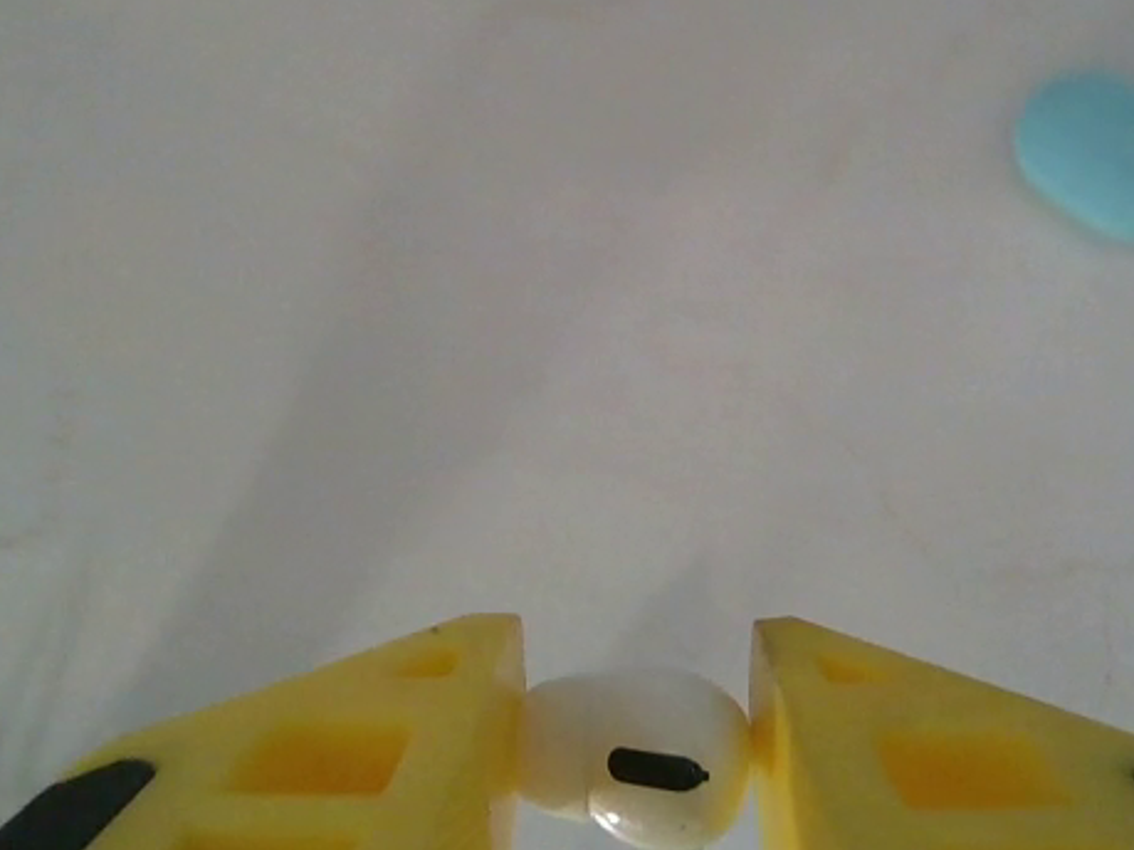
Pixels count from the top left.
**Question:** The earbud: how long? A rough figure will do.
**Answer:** approx. 2 centimetres

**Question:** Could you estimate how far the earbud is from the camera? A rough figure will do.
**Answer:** approx. 8 centimetres

